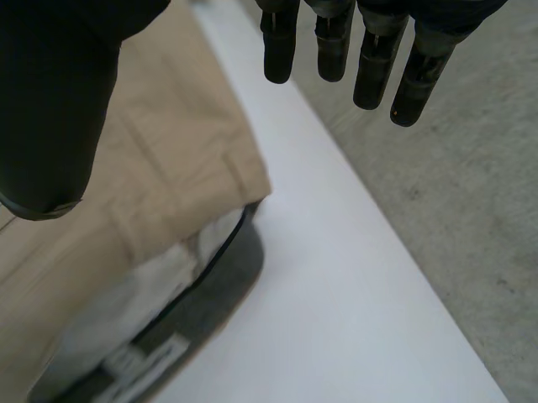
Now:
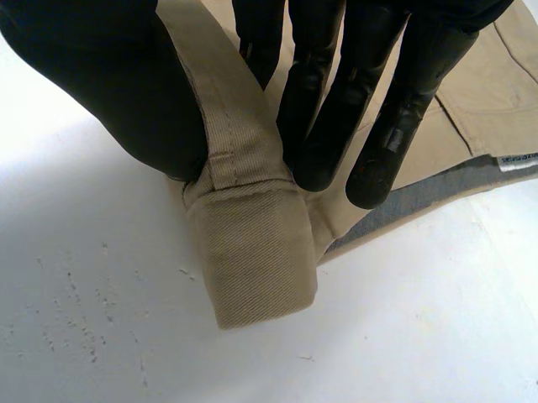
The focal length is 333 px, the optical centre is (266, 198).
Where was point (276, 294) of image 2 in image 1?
out of view
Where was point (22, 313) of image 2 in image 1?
out of view
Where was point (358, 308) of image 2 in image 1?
out of view
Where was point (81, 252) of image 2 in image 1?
out of view
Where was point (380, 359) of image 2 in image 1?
out of view
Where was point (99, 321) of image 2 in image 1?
out of view
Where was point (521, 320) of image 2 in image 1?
out of view
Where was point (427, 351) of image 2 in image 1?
out of view
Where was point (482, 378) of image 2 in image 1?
out of view
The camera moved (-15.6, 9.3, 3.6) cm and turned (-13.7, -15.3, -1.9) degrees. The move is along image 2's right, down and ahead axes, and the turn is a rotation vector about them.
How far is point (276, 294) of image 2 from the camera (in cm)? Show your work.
In image 1: out of view, so can't triangulate
Estimated depth: about 10.6 cm
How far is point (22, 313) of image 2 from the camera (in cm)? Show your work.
In image 1: out of view, so can't triangulate
Estimated depth: about 10.7 cm
